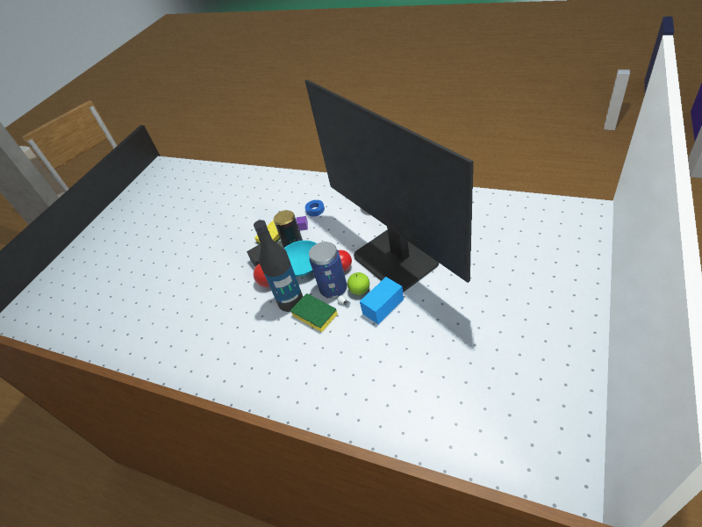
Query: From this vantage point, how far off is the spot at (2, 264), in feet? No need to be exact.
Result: The camera is separated from the spot at (2, 264) by 5 ft.
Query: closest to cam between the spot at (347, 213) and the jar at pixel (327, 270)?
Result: Of the jar at pixel (327, 270) and the spot at (347, 213), the one nearer the lens is the jar at pixel (327, 270).
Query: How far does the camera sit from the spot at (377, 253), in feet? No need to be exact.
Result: The spot at (377, 253) appears at a camera distance of 5 ft.
